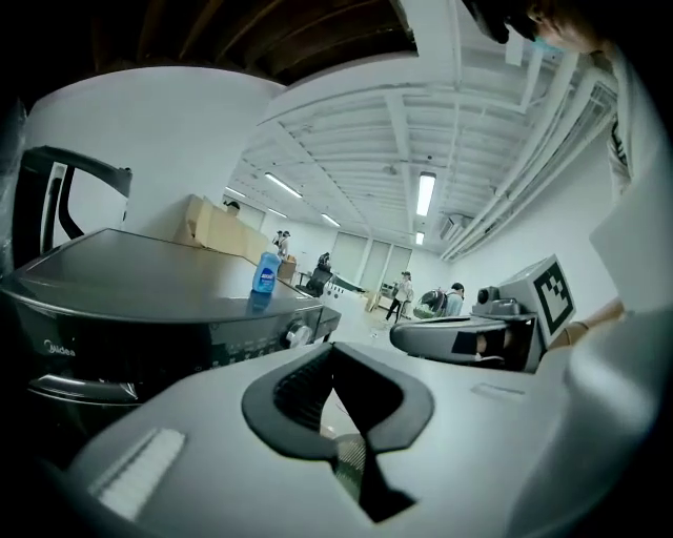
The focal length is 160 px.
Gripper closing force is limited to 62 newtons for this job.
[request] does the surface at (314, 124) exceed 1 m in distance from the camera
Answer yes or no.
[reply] Yes.
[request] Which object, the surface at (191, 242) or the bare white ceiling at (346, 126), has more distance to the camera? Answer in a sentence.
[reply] Looking at the surface at (191, 242) and the bare white ceiling at (346, 126), the one further back is the bare white ceiling at (346, 126).
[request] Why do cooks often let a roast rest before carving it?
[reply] Resting helps the meat hold on to its juices, so less runs out when it is cut.
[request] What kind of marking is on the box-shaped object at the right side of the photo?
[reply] It has a black and white square marker pattern, like a fiducial tag.
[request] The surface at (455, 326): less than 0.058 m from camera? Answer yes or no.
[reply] No.
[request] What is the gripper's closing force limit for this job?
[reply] 62 newtons
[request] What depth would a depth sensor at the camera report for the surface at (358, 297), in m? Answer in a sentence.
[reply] The surface at (358, 297) has a depth from the camera of 3.54 m.
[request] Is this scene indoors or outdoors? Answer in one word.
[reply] Indoors
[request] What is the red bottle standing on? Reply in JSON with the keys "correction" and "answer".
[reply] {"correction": "The bottle is blue, not red.", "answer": "It is standing on top of a dark Midea appliance."}
